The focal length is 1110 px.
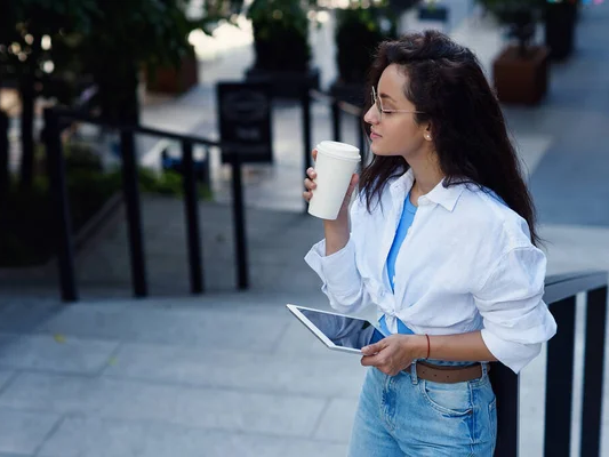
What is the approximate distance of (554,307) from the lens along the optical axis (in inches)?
107

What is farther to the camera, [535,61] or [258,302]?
[535,61]

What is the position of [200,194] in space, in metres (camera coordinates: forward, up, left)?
(10.47, 0.32, 0.98)

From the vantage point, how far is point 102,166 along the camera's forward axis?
11.0 metres

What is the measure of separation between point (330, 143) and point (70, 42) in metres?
6.15

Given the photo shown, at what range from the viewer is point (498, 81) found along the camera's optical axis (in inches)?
577

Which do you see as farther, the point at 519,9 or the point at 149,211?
the point at 519,9

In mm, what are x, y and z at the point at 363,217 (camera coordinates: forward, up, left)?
(2480, 24, -133)

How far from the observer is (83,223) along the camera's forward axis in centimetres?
854

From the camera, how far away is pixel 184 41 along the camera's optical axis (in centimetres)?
698

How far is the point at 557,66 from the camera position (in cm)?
1681

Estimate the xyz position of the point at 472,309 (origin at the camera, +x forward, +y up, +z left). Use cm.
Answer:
(230, -17, -35)

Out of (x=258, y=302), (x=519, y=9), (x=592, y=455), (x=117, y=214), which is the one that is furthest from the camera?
(x=519, y=9)

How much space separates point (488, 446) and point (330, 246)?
0.56 metres

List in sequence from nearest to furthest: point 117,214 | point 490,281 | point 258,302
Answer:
point 490,281, point 258,302, point 117,214

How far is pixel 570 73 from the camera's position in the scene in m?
16.3

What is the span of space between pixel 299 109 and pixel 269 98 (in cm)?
468

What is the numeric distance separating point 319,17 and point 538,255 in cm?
778

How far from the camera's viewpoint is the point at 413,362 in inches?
92.9

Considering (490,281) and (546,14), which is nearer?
(490,281)

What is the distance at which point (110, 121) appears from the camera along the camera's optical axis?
5750 millimetres

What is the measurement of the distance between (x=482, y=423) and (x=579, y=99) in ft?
42.8

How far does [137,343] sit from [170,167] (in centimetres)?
644
